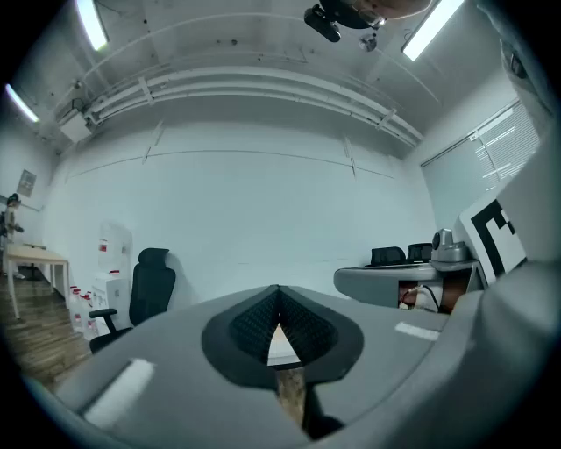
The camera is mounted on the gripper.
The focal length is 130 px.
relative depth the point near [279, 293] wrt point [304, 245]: -3.4 feet
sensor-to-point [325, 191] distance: 4.3 feet
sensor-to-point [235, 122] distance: 4.3 feet
